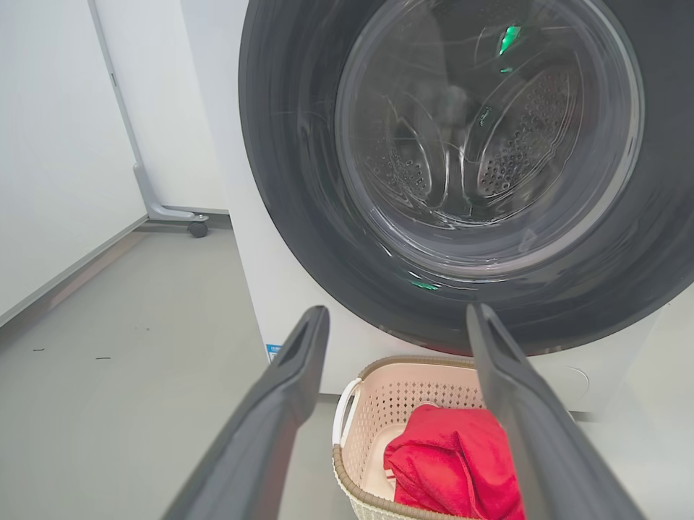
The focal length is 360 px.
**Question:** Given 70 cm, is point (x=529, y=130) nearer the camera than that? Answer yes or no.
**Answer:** Yes.

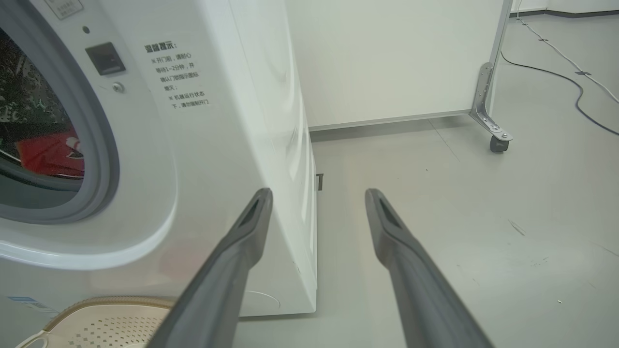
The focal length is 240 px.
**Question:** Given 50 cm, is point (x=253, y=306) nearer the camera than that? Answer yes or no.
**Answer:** Yes.

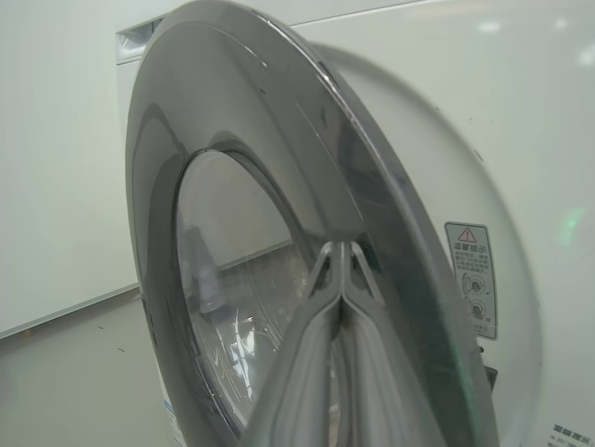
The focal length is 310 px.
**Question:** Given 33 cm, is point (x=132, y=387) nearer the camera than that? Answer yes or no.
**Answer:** No.

